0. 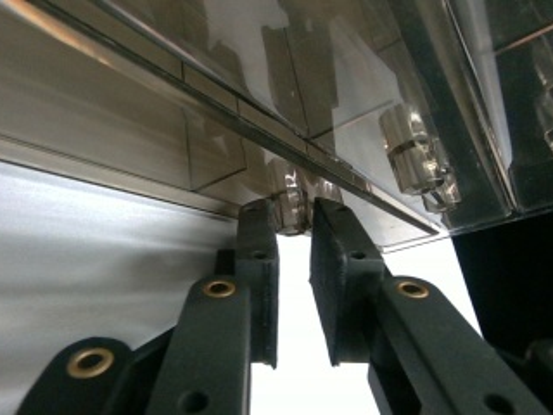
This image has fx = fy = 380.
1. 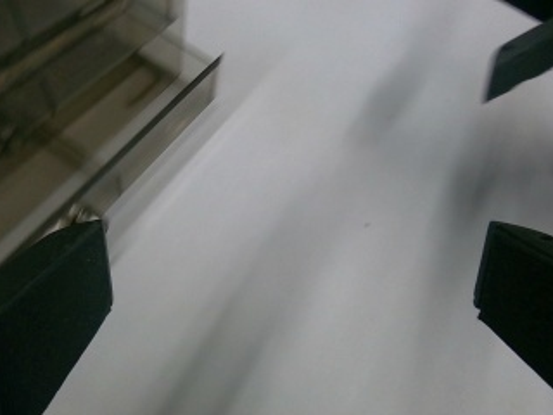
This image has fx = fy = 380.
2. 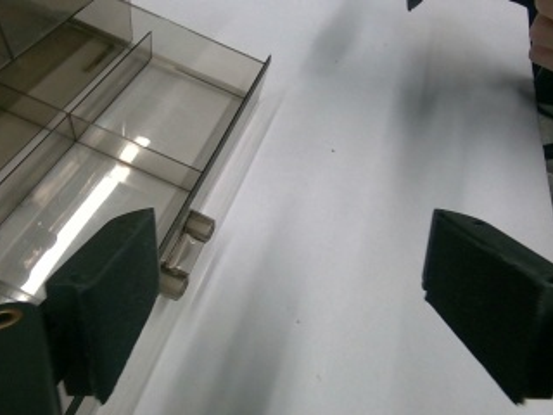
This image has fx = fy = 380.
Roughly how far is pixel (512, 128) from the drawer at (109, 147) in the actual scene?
0.264 m.
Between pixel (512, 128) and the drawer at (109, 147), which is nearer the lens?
The drawer at (109, 147).
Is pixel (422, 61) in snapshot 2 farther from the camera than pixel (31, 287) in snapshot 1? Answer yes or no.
Yes.
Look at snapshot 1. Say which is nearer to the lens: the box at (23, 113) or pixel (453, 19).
The box at (23, 113).
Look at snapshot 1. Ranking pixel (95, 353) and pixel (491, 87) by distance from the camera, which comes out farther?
Pixel (491, 87).
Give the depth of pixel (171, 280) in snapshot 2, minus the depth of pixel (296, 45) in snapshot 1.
-0.117 m.
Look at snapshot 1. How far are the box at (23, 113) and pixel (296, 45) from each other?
0.176 m.
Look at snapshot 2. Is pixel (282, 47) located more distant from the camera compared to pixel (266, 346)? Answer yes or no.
Yes.
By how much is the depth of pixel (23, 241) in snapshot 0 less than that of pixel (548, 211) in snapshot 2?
0.169 m.
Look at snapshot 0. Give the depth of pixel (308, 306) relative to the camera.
0.132 m.
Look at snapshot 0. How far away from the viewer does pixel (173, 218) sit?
0.089 m.
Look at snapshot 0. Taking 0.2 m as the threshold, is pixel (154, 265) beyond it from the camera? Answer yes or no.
No.
